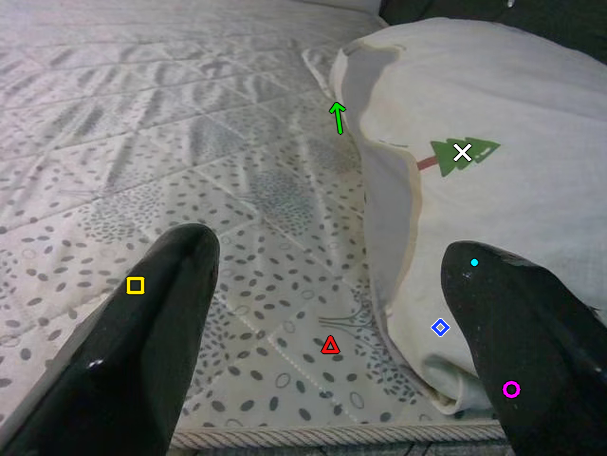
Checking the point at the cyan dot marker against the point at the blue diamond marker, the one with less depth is the point at the cyan dot marker.
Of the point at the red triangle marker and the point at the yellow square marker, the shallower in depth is the point at the yellow square marker.
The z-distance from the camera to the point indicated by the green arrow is 66.9 cm.
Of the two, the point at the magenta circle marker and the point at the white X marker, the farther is the point at the white X marker.
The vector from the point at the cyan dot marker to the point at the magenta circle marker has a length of 2.8 cm.
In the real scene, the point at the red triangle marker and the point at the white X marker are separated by 17.8 cm, point to point.
